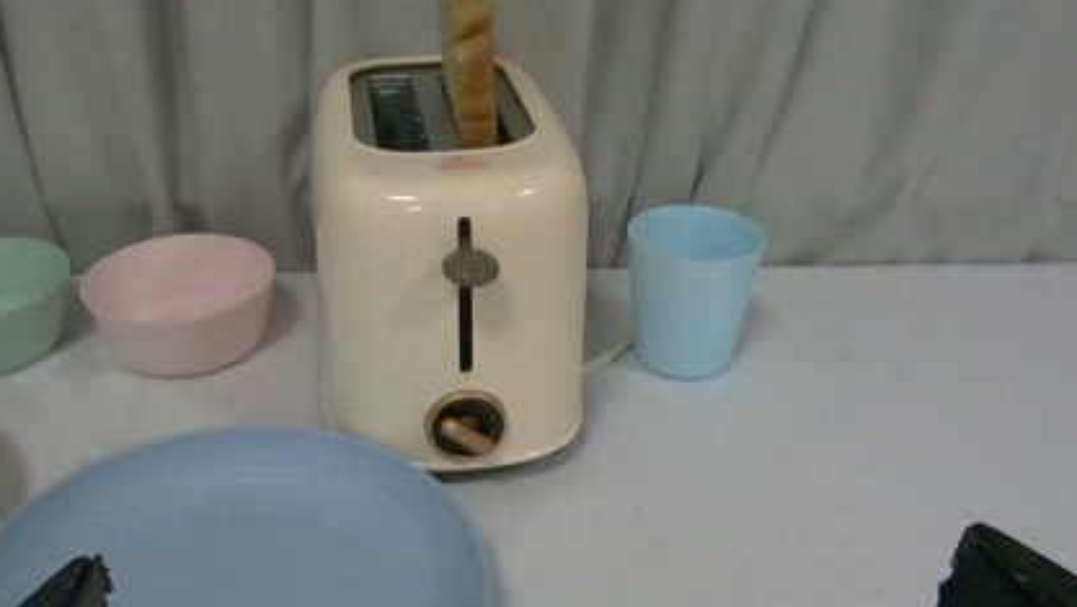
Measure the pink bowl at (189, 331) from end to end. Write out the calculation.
Physical span ≈ 11.2 cm
Endpoints: (86, 304), (267, 304)
Span in the image = 267 - 86 = 181 px
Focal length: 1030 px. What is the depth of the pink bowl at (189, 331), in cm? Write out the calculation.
Distance from the camera = focal length * physical span / span in the image = 1030 * 11.2 / 181 = 63.7 cm
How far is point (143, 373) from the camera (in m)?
0.619
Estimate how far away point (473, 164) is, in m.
0.464
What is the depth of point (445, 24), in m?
0.519
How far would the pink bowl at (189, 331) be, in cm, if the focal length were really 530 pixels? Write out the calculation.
Distance from the camera = focal length * physical span / span in the image = 530 * 11.2 / 181 = 32.8 cm
